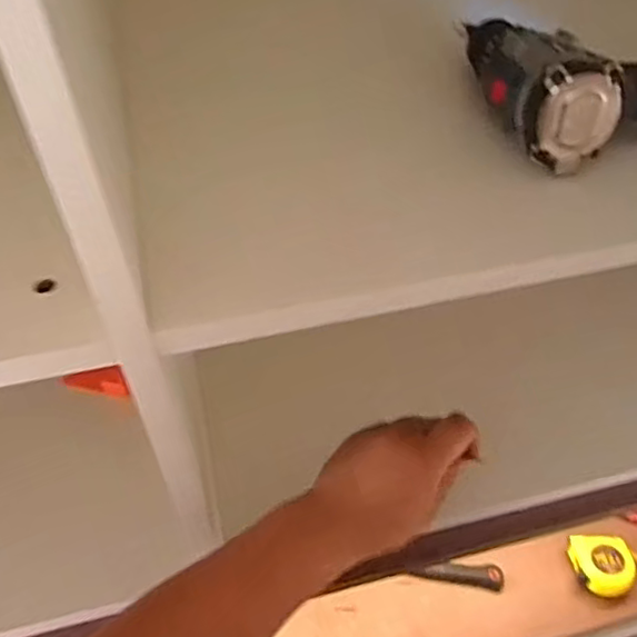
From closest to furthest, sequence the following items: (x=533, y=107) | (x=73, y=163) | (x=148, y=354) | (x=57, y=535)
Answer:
(x=73, y=163) → (x=148, y=354) → (x=533, y=107) → (x=57, y=535)

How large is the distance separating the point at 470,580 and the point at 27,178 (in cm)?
72.0

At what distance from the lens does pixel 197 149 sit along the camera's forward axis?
77.2 cm

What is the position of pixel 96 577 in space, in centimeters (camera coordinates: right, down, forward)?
(-21.5, 25.1, 67.3)

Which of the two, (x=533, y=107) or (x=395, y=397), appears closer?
(x=533, y=107)

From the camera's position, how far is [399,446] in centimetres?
48.6

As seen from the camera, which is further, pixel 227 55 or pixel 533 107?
pixel 227 55

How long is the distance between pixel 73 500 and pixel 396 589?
1.445 ft

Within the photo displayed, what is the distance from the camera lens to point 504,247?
744mm

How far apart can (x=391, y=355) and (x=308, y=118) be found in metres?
0.279

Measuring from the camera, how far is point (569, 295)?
716 mm

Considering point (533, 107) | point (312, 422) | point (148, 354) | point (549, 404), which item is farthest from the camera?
point (312, 422)

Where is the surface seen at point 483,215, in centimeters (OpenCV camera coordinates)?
(17.9, -11.3, 74.6)

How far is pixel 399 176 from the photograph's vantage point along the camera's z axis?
76.6cm

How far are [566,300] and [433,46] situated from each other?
0.298 metres

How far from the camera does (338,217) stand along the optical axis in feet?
2.596

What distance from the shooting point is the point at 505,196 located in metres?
0.729

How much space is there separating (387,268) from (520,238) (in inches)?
6.04

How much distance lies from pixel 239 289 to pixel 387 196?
0.199 m

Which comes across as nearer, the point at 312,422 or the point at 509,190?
the point at 509,190

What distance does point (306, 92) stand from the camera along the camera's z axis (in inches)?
29.90

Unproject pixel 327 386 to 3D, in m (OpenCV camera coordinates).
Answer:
(0.011, 0.080, 0.805)

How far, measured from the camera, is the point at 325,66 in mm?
747
